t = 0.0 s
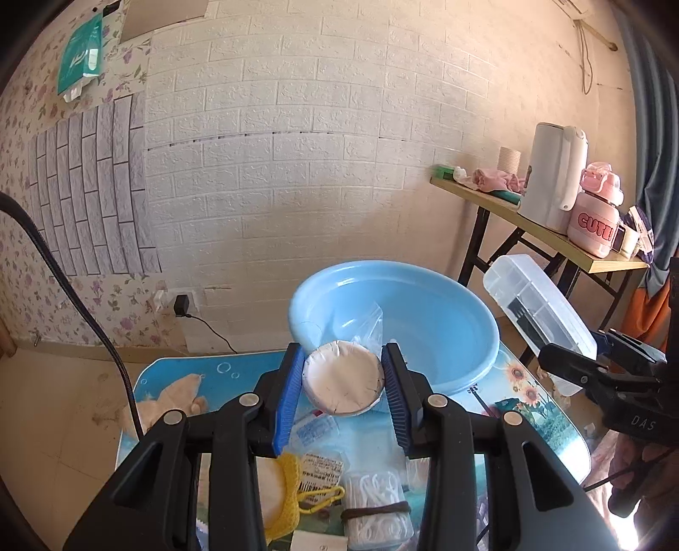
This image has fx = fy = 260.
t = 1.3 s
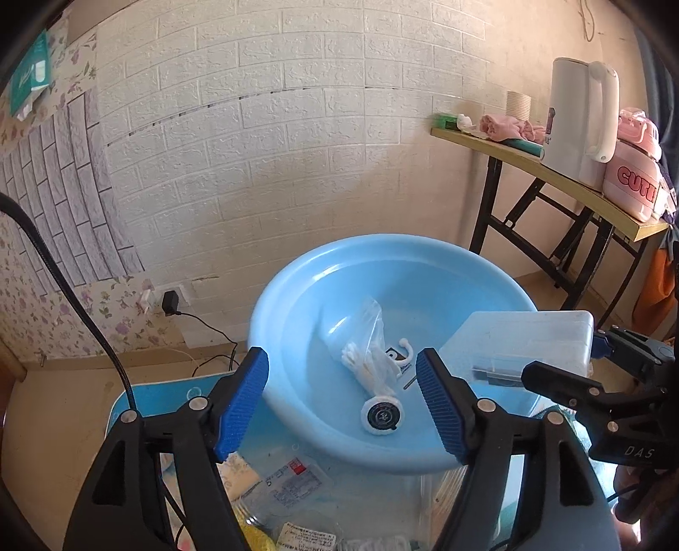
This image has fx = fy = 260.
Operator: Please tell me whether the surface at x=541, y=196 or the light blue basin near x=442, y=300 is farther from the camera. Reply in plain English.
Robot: The surface at x=541, y=196 lies farther out.
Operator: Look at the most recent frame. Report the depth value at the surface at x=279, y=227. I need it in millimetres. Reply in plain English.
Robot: Somewhere near 683 millimetres.
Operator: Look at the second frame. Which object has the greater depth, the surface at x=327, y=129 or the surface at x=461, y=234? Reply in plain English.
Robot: The surface at x=461, y=234 is farther.
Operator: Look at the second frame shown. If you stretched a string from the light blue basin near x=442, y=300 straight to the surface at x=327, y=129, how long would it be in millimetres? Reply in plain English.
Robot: 495 millimetres
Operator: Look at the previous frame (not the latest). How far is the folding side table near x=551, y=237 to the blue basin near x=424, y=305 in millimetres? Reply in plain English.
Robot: Around 291 millimetres.
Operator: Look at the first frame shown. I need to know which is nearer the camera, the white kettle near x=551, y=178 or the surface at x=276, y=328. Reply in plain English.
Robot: It's the white kettle near x=551, y=178.
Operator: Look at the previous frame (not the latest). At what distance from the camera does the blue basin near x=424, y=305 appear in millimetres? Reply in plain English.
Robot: Approximately 392 millimetres.
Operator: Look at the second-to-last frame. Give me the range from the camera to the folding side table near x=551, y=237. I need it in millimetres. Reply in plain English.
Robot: Around 362 millimetres.
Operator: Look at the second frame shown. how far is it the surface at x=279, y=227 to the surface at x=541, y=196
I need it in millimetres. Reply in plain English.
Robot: My estimate is 739 millimetres.
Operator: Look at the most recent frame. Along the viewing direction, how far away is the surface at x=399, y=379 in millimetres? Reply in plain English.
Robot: About 248 millimetres.
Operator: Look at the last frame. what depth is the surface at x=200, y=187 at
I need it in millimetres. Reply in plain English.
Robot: About 553 millimetres.
